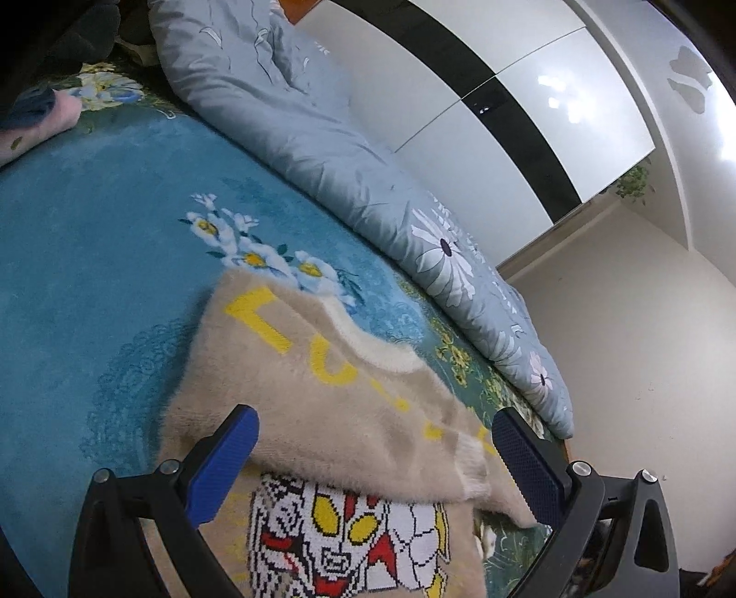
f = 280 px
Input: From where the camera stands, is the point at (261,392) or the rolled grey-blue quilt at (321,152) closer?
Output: point at (261,392)
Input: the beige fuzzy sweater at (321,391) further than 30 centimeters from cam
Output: Nope.
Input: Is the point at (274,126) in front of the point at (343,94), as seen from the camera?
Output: Yep.
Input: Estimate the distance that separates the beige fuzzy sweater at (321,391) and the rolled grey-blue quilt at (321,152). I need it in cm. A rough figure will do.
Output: 42
